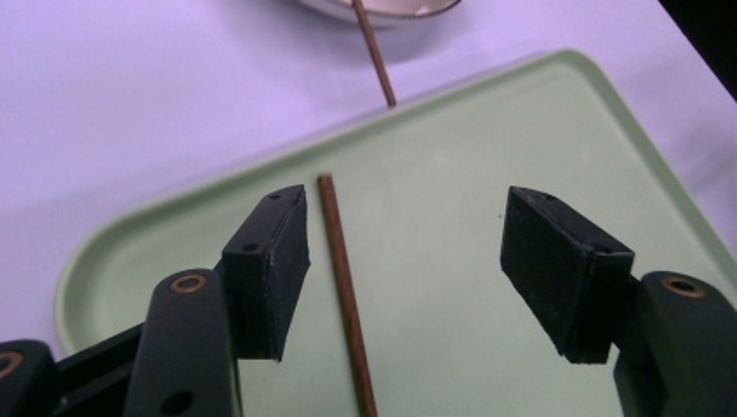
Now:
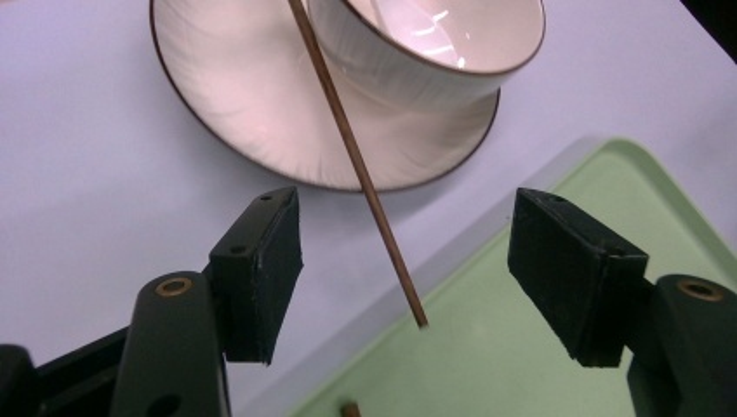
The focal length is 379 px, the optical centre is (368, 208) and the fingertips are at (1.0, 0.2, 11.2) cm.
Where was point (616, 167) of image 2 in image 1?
[568, 77]
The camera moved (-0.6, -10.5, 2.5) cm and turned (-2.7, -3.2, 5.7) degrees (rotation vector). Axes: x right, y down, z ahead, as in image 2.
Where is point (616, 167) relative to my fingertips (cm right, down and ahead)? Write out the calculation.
Match in image 1: (568, 77)
Lens distortion: small
Without the rotation = (568, 77) rotated by (2.7, 3.2, -5.7) degrees = (584, 31)
Disparity in y = 31 - 167 = -136 px
Pixels from centre = 31 - 208 = -177 px
Depth = (focal length * move down - pixels from centre * move ahead) / disparity = (379 * (-10.5) - (-177) * 2.5) / (-136) = (-3979.5 - (-442.5)) / (-136) = -3537 / (-136) = 26.0 cm
Right of the camera ≈ 17.2 cm
Down from the camera ≈ -2.9 cm
From the fingertips = (right, down, depth) - fingertips = (17.2, -2.9, 26.0) - (1.0, 0.2, 11.2) = (16.2, -3.1, 14.8) cm
Would the fingertips close on that exact spot? no
